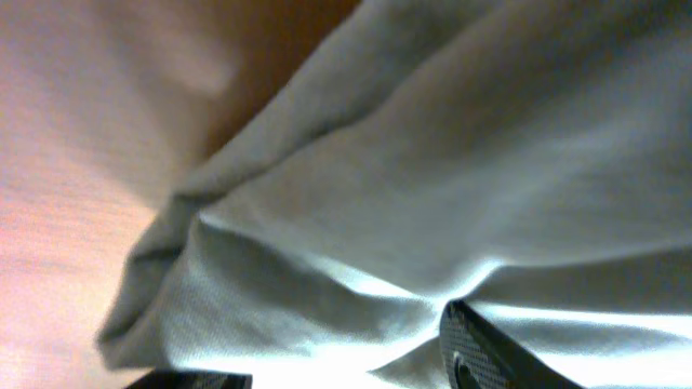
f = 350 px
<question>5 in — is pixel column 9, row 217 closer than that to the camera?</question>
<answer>yes</answer>
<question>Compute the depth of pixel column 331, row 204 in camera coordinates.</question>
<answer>Estimated at 3.0 in.</answer>
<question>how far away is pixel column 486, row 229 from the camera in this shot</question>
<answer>Close to 3.3 in.</answer>
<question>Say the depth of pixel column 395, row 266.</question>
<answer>Roughly 3.5 in from the viewpoint.</answer>
